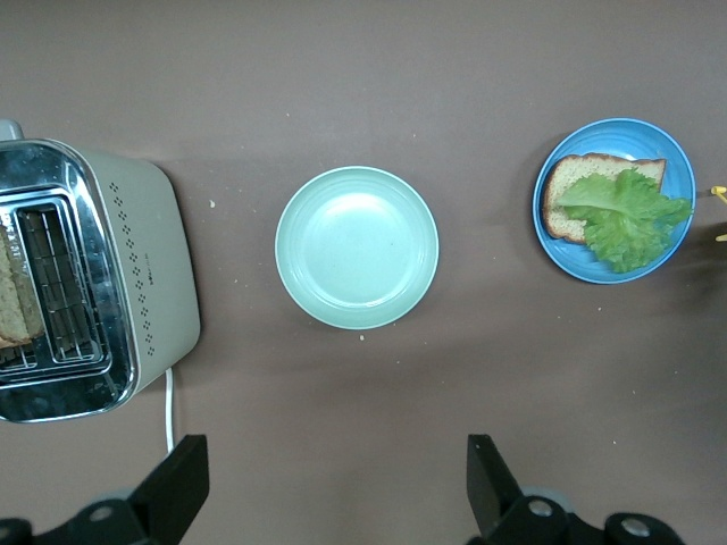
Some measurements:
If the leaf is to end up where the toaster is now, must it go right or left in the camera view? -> left
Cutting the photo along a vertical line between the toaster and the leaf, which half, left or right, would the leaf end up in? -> right
